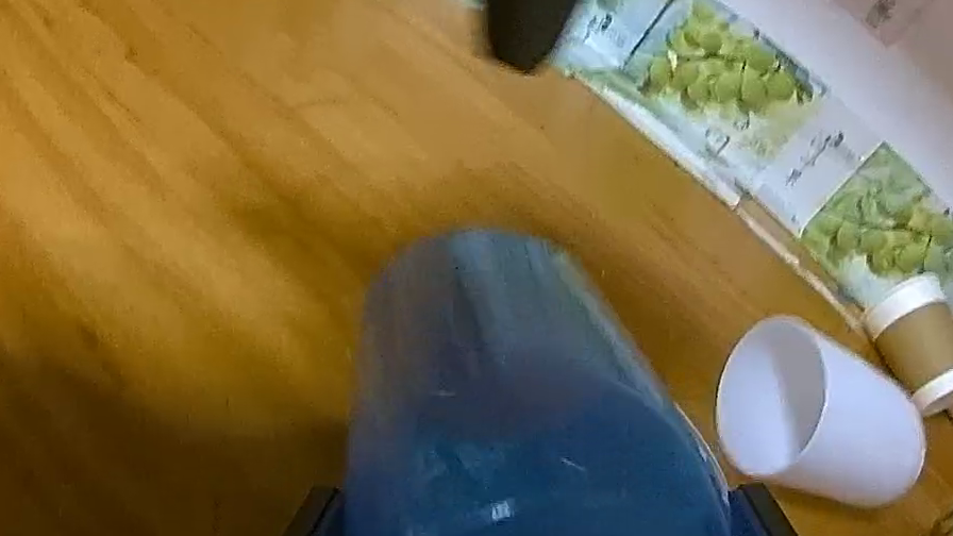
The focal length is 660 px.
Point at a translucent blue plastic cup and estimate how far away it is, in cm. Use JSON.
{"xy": [534, 511], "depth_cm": 8.3}
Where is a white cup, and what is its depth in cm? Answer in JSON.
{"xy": [806, 415], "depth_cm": 22.5}
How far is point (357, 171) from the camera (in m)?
0.25
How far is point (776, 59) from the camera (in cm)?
48.5
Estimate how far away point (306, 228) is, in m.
0.21
